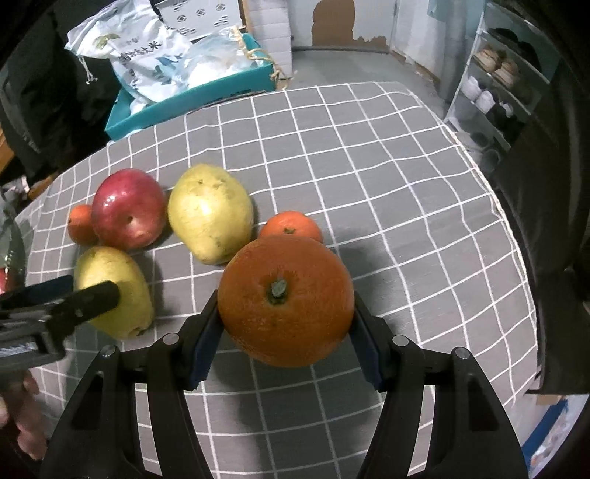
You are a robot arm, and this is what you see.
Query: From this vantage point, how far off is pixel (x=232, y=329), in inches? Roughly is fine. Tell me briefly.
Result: Along the camera's viewing axis, pixel (x=232, y=329) is 3 in out.
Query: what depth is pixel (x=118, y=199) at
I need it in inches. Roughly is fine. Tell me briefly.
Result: From where the picture was taken, pixel (x=118, y=199) is about 6 in away.
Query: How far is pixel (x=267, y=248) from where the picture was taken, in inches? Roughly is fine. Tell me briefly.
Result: The estimated depth of pixel (x=267, y=248) from the camera is 4 in.
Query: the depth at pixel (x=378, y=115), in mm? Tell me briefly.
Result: In camera coordinates, pixel (x=378, y=115) has a depth of 217 mm.
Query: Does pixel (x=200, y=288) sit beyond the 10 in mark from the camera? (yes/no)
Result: No
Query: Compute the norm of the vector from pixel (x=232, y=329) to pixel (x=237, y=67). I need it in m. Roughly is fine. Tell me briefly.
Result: The Euclidean distance from pixel (x=232, y=329) to pixel (x=237, y=67) measures 0.45 m.
